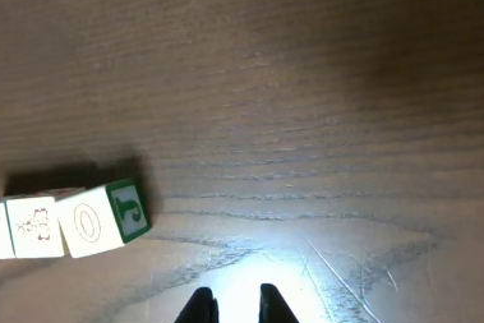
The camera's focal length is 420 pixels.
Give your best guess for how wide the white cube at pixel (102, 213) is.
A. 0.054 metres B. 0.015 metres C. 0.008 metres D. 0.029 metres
D
